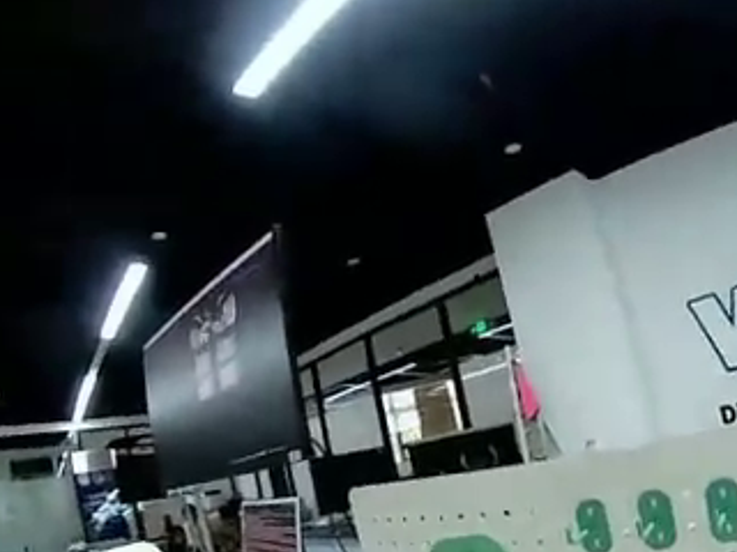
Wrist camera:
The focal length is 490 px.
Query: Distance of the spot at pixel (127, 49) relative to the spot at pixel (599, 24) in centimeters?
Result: 201
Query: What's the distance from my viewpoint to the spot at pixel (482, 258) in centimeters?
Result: 409
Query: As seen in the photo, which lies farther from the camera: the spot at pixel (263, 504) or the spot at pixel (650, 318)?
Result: spot at pixel (650, 318)
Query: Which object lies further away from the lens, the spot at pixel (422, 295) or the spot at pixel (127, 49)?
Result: spot at pixel (422, 295)
